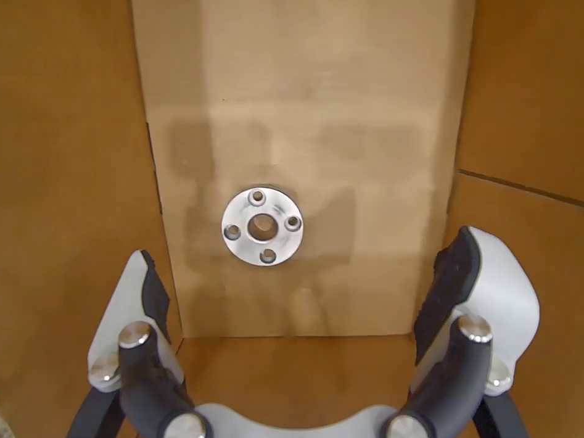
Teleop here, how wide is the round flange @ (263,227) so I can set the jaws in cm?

5.6

